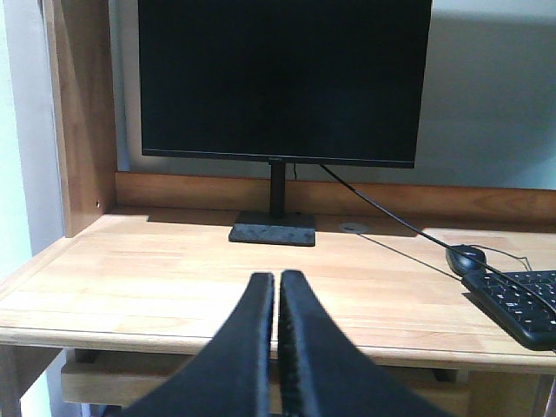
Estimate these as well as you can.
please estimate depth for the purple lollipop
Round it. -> Purple lollipop not visible
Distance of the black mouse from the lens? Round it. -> About 71 centimeters
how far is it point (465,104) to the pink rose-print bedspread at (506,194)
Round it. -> No pink rose-print bedspread in this image
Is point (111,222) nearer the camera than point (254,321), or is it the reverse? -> Point (254,321)
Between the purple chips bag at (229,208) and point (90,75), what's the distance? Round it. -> Not visible
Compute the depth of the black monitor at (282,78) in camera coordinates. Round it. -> About 79 centimeters
